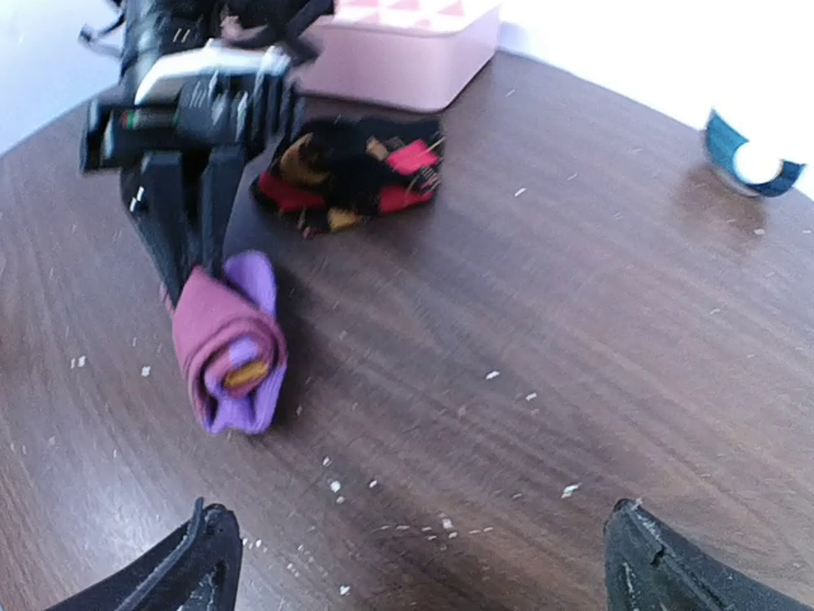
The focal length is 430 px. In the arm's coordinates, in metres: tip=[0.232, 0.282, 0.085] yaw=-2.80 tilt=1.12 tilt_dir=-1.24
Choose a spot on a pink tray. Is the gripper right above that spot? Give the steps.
Pink tray: pixel (400, 54)
Going straight down, the gripper lands at: (417, 564)
Error right in the picture ≈ -0.009 m
Error up in the picture ≈ 0.350 m
Picture right, in the arm's axes = (cos(yaw), sin(yaw)) = (cos(-2.80), sin(-2.80)) = (-0.942, -0.335)
Picture up, in the arm's axes = (-sin(yaw), cos(yaw)) = (0.335, -0.942)
Move = error right × picture right + error up × picture up = -0.009 × (-0.942, -0.335) + 0.350 × (0.335, -0.942) = (0.126, -0.327) m
Target = tip + move = (0.232, 0.282) + (0.126, -0.327) = (0.358, -0.045) m
Distance to move = √(0.126² + (-0.327)²) = 0.350 m
Lined up (within 0.02 m)? 0.350 ≥ 0.02, so no
